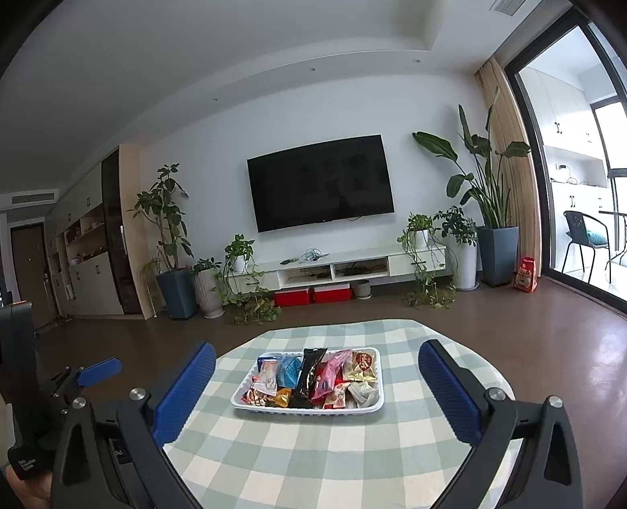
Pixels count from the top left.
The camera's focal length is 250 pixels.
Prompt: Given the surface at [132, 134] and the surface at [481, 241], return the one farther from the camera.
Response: The surface at [132, 134]

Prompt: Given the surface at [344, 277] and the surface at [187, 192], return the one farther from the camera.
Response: The surface at [187, 192]

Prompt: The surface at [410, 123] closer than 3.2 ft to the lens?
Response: No

